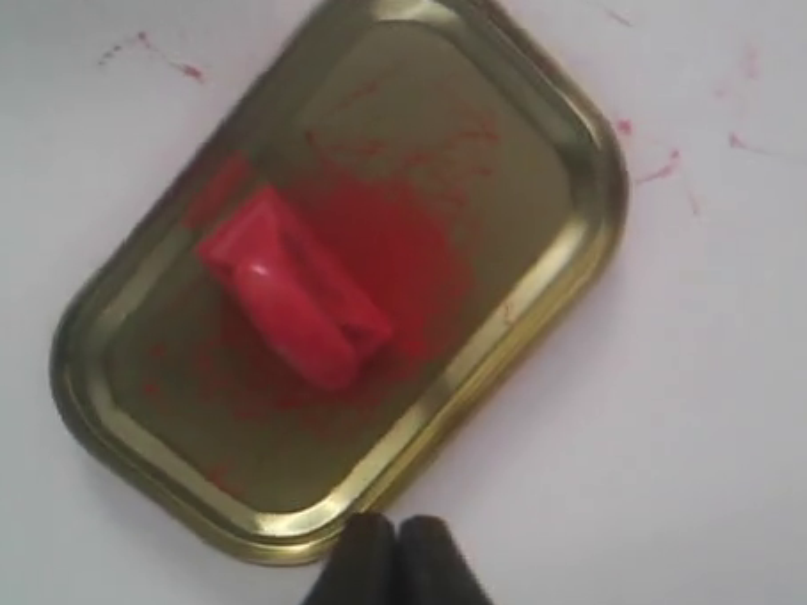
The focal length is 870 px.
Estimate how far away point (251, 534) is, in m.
0.220
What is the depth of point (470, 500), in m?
0.230
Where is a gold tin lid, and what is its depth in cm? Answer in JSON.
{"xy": [413, 125], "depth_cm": 20.5}
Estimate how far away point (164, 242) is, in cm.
20.2
